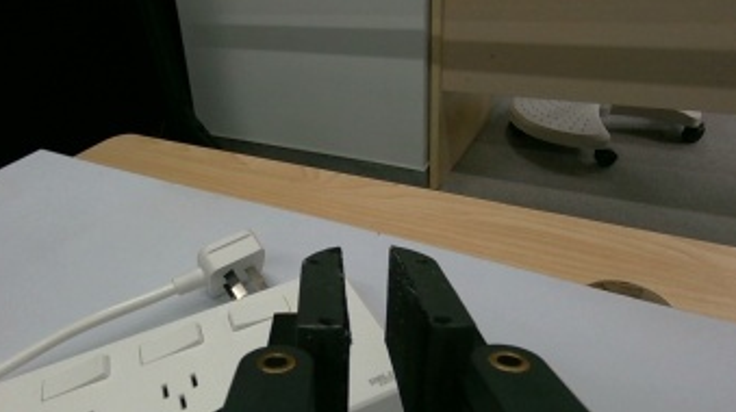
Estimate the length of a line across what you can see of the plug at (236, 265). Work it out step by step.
Real size ≈ 3.4 cm
Edges: (206, 278), (263, 255)
Size in the image = √((263 - 206)² + (278 - 255)²) = 61 px
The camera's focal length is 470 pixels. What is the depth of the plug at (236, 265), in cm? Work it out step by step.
Distance = focal length × real size / size in the image = 470 × 3.4 / 61 = 26.2 cm
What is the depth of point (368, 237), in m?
0.314
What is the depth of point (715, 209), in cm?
127.7
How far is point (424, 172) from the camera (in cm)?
148.8
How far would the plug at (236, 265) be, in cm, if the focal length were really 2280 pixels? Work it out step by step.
Distance = focal length × real size / size in the image = 2280 × 3.4 / 61 = 127.1 cm
